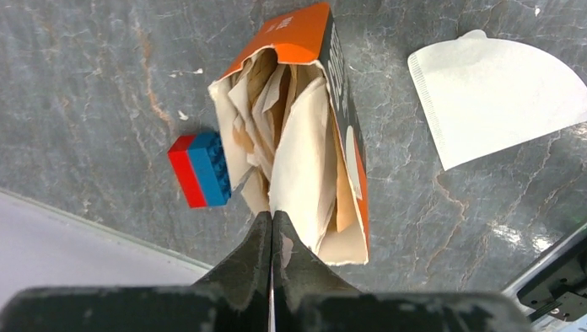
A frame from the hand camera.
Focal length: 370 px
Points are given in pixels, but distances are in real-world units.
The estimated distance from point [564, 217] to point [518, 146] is ten centimetres.
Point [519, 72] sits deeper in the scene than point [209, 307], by twenty-five centimetres.
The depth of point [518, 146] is thirty-two centimetres.
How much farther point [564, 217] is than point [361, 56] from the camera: six centimetres.
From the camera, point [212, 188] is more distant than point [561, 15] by seven centimetres.
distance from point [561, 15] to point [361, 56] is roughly fourteen centimetres
